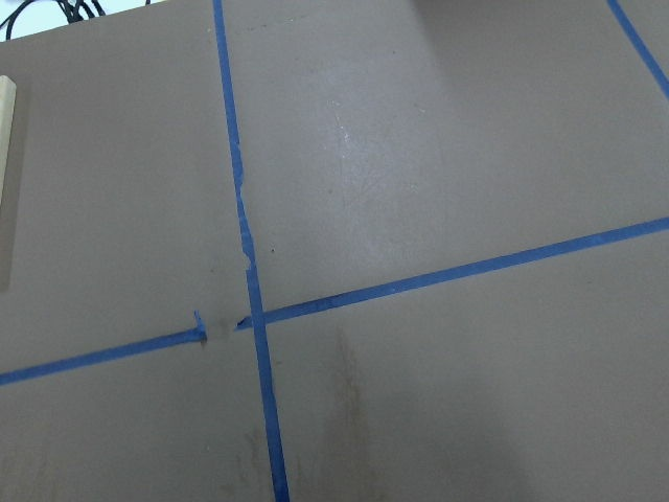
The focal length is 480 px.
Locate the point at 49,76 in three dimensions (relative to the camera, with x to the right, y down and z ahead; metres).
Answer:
(-0.314, -0.190, 0.529)

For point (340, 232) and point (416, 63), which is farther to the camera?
point (416, 63)

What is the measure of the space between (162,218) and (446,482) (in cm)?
31.9

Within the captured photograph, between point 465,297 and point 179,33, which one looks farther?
point 179,33

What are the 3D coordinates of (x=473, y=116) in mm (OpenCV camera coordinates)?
(128, -124, 450)

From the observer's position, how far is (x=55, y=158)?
0.481 m

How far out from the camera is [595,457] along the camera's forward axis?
32.5 cm

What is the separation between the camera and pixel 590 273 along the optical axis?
1.237 feet

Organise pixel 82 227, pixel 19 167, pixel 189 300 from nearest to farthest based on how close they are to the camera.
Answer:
pixel 189 300, pixel 82 227, pixel 19 167

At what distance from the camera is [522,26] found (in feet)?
1.601

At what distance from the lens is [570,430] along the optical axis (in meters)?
0.334

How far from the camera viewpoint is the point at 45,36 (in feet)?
1.824

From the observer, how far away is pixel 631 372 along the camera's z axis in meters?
0.344

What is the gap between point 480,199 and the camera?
0.414 metres

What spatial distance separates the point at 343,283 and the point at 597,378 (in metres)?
0.198

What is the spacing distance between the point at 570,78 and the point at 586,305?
8.84 inches

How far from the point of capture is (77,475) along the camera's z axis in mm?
356

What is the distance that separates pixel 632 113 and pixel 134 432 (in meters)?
0.498

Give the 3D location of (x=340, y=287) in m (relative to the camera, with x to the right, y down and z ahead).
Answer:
(0.004, 0.031, 0.395)

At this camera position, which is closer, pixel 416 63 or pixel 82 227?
pixel 82 227

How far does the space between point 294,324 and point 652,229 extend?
297mm

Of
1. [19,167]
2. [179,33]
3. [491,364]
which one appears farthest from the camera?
[179,33]

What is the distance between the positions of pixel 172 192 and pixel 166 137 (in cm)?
6.7
